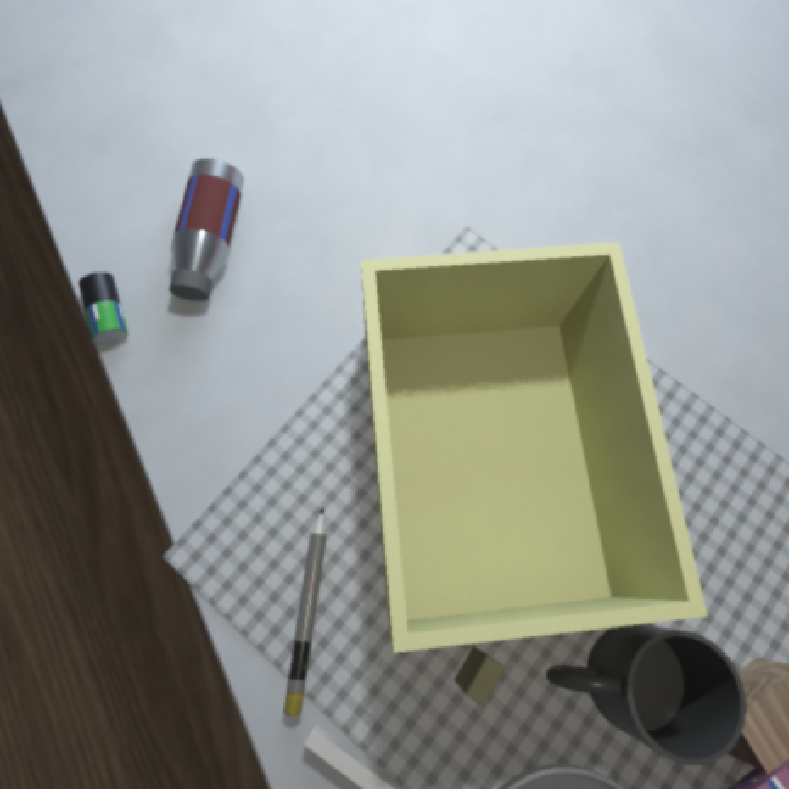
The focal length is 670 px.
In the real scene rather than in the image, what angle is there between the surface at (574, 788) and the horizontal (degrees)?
41
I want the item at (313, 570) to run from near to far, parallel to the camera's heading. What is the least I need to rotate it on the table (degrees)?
2
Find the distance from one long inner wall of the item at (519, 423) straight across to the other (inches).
5.7
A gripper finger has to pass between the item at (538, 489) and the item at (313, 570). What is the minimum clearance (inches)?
1.5
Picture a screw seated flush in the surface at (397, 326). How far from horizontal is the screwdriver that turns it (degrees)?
0
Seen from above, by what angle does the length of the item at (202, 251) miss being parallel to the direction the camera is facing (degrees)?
2
